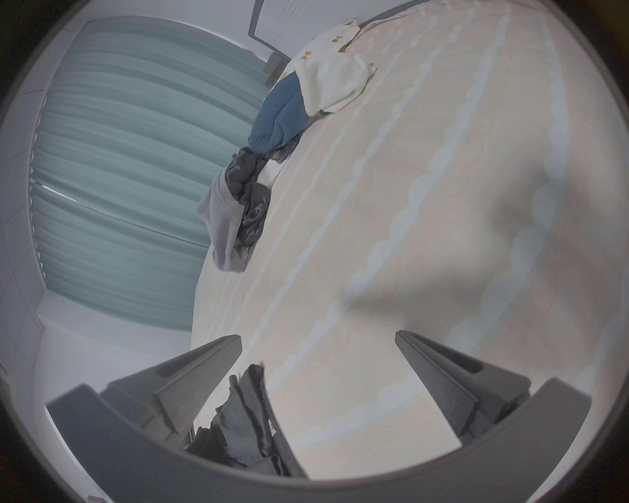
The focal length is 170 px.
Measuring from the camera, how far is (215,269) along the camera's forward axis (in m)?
0.67

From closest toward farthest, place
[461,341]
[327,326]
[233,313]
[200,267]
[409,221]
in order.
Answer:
1. [461,341]
2. [409,221]
3. [327,326]
4. [233,313]
5. [200,267]

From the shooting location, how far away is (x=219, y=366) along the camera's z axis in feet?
0.21

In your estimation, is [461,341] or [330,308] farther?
[330,308]

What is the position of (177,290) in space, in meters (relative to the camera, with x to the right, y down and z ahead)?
(-1.608, 0.449, 1.629)

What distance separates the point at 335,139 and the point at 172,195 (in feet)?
5.11

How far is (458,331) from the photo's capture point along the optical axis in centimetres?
6.8

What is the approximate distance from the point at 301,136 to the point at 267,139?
7.5 centimetres

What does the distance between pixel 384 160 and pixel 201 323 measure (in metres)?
0.94

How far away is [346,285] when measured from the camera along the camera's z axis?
0.14 m

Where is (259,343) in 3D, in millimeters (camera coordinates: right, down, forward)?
(-78, 131, 218)

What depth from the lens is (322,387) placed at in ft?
0.40

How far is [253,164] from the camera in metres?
0.35

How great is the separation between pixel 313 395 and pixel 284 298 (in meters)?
0.11

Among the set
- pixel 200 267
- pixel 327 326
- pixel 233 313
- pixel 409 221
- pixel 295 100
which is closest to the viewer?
pixel 409 221

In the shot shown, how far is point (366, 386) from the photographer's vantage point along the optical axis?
95 mm

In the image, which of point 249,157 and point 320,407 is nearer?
point 320,407

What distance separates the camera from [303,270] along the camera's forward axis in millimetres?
186

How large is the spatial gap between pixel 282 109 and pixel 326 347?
375 millimetres

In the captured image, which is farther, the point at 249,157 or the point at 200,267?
the point at 200,267

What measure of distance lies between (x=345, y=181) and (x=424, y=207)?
0.309 ft

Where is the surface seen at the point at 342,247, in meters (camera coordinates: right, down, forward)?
(0.025, -0.004, 0.151)

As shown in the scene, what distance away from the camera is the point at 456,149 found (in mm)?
86
